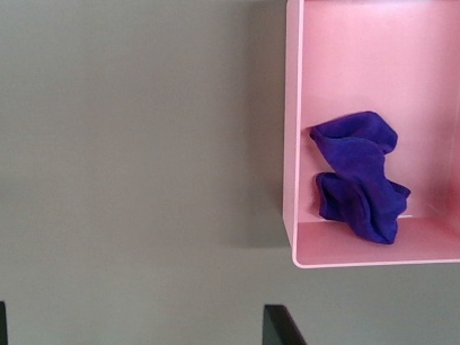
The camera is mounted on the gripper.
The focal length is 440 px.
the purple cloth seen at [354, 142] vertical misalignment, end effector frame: 32 mm up.
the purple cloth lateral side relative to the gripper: Right.
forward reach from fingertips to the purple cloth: 375 mm.
